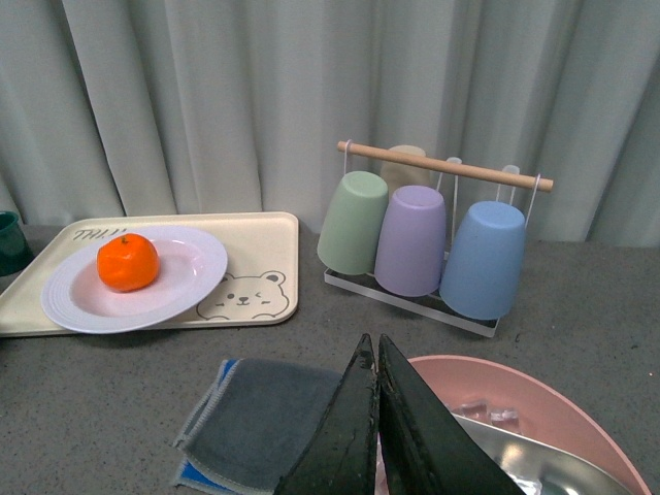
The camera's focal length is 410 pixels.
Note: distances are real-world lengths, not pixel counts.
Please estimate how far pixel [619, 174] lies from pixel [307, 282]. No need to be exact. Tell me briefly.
Straight-line distance, pixel [619, 174] to pixel [307, 282]: 518 mm.

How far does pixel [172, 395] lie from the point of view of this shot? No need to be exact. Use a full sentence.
Along the camera's viewing axis, pixel [172, 395] is 415 mm out.

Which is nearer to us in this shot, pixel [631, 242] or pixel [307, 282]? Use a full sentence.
Weighing pixel [631, 242] against pixel [307, 282] for camera distance, the nearer is pixel [307, 282].

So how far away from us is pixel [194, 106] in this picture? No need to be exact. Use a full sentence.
From the lens, pixel [194, 106] is about 575 mm away.

